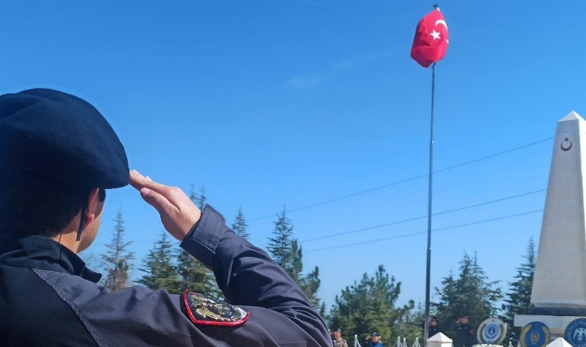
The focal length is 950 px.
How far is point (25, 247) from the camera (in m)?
1.272
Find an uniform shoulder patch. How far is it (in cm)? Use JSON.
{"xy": [211, 311], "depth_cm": 126.9}
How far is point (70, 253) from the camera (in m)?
1.292
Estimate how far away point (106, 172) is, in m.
1.290
